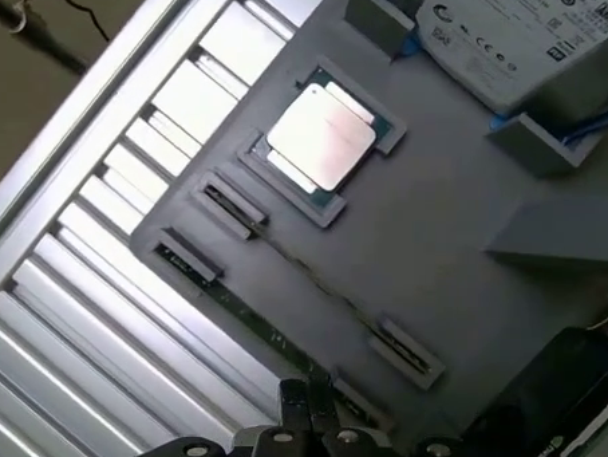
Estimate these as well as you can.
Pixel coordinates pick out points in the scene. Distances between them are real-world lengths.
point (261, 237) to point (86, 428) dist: 5.6 in
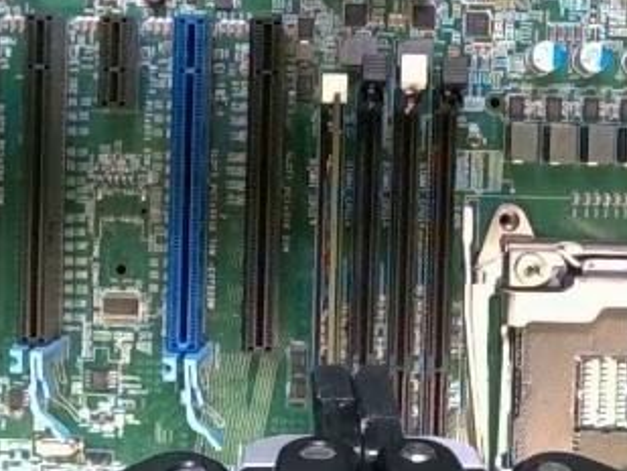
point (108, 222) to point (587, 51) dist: 5.4 in
